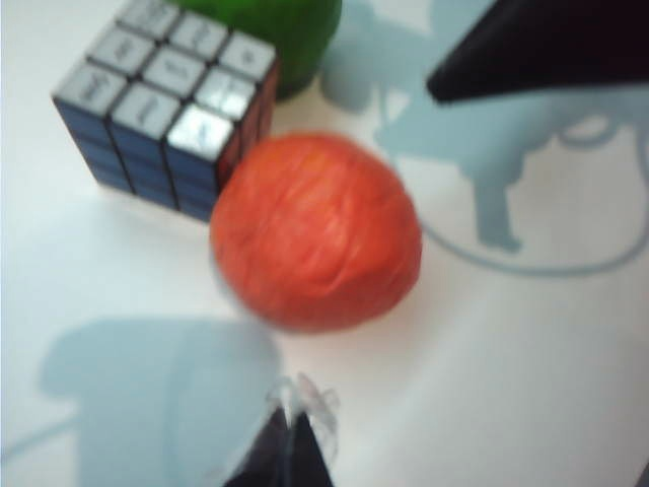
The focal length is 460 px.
Imagine wiping the image blank with a sideways stroke beginning at the left border. Does the cube at (167, 100) vanish ahead of the centre point?
=> yes
Is the cube at (167, 100)'s center x pixel coordinate less than the orange fruit at (316, 232)'s?
=> yes
